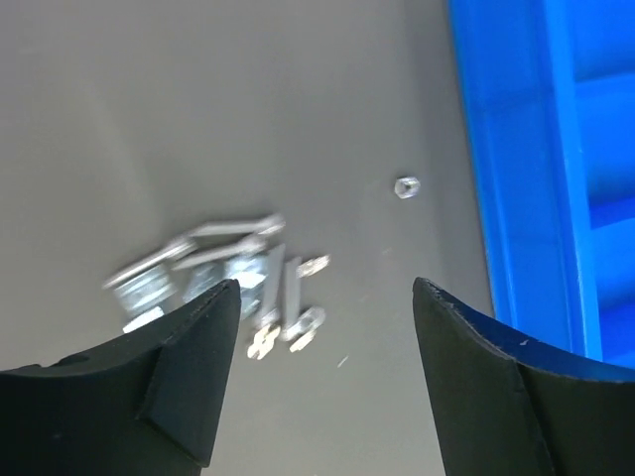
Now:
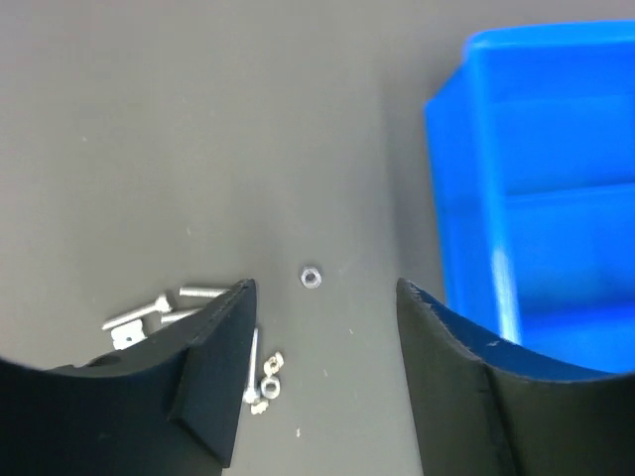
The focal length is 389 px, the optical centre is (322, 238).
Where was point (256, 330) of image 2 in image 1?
[289, 263]
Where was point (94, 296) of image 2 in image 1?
[93, 249]
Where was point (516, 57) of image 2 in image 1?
out of view
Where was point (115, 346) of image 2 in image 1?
[132, 302]
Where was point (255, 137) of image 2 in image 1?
[258, 38]
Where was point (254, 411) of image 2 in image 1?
[293, 348]
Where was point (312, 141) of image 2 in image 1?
[324, 39]
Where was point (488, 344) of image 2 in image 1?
on the gripper
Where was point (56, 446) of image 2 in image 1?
on the gripper
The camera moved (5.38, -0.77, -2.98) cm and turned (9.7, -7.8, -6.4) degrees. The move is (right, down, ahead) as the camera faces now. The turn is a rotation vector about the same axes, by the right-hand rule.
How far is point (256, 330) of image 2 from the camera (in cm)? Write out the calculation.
Match in image 1: (289, 263)
Lens distortion: small
Corrected for the turn = (289, 263) rotated by (-9.7, 7.8, 6.4) degrees = (336, 329)
Shift in x = 336 - 256 = 80 px
Pixels from centre = 336 - 322 = 14 px
Depth = (focal length × move right - pixels from centre × move ahead) / shift = (389 × 5.38 - 14 × (-2.98)) / 80 = (2092.82 - (-41.72)) / 80 = 2134.54 / 80 = 26.7 cm
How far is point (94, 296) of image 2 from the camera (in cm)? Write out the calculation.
Match in image 1: (93, 249)
Lens distortion: small
Corrected for the turn = (93, 249) rotated by (-9.7, 7.8, 6.4) degrees = (154, 291)
Shift in x = 154 - 94 = 60 px
Pixels from centre = 154 - 322 = -168 px
Depth = (focal length × move right - pixels from centre × move ahead) / shift = (389 × 5.38 - (-168) × (-2.98)) / 60 = (2092.82 - 500.64) / 60 = 1592.18 / 60 = 26.5 cm
